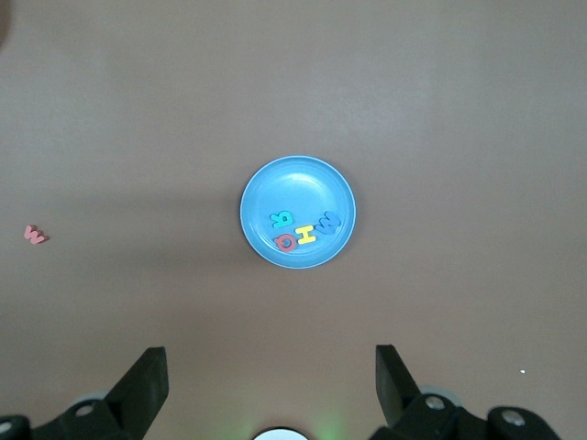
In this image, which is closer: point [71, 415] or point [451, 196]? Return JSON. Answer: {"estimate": "point [71, 415]"}
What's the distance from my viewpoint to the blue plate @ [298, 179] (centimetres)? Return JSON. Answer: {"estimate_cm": 61.3}
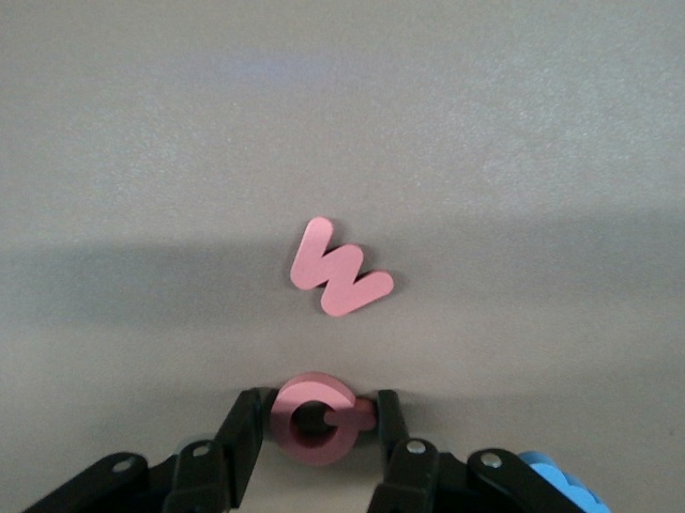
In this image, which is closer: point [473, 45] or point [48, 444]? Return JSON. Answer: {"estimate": "point [473, 45]"}
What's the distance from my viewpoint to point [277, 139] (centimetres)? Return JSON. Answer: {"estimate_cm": 14.5}
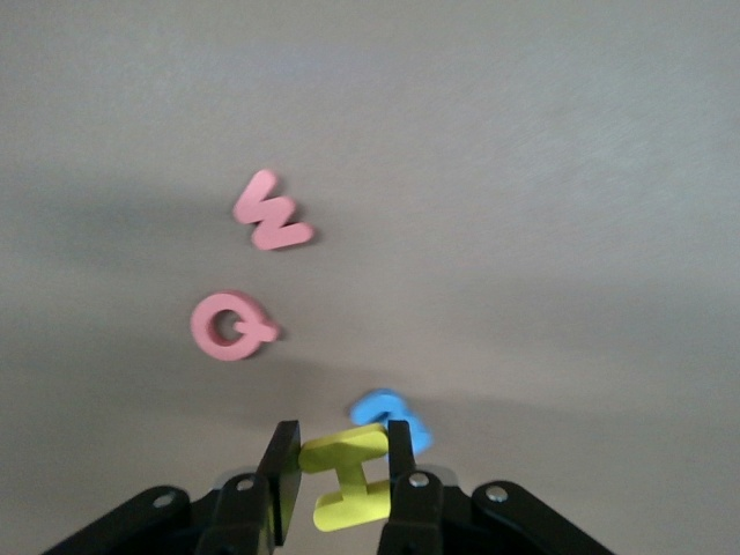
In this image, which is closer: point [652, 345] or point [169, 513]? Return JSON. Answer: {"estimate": "point [169, 513]"}
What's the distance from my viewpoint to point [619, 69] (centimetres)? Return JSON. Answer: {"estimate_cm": 19.2}
